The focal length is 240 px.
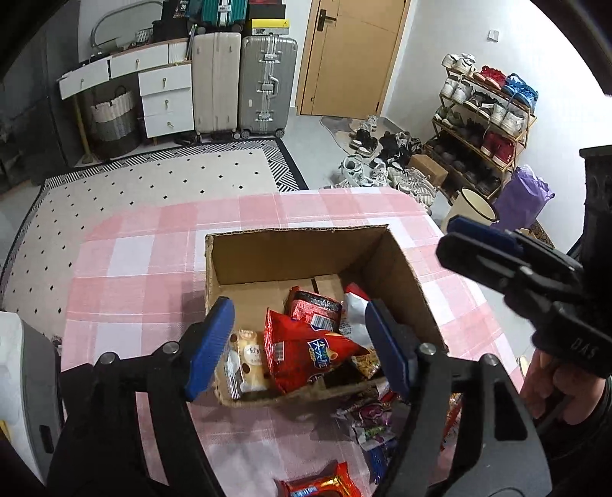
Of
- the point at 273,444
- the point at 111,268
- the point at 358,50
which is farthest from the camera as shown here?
the point at 358,50

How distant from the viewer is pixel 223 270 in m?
0.29

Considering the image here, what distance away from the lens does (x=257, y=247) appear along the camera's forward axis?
271 millimetres

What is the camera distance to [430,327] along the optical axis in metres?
0.22

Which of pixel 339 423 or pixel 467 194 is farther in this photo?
pixel 467 194

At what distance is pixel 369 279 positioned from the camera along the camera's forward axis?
1.107 feet

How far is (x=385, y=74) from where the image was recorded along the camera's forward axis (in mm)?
2165

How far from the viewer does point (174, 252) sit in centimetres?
35.0

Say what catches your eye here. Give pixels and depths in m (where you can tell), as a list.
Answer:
- orange packet [325, 484]
- pink checked tablecloth [134, 268]: 0.309 m
- shoe rack [486, 126]: 1.364 m
- wrapped bun [249, 356]: 0.245 m
- grey chair [23, 382]
- dotted rug [153, 180]: 1.312 m

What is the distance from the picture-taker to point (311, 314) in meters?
0.29

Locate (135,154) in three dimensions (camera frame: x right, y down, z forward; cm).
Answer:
(-135.7, -77.6, 149.6)

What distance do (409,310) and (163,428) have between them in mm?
274

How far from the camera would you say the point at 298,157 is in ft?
5.70

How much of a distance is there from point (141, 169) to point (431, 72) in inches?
117.73

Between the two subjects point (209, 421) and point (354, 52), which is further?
point (354, 52)

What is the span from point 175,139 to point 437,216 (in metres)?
2.16

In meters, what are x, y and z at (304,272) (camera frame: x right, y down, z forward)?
(0.006, 0.032, 0.328)

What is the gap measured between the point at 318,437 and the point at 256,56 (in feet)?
6.19
